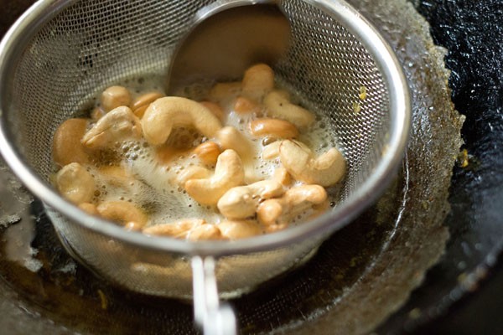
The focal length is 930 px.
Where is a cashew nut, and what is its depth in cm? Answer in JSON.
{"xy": [177, 117], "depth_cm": 32.8}
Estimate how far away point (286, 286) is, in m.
0.31
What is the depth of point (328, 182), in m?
0.32
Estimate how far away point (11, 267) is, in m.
0.31
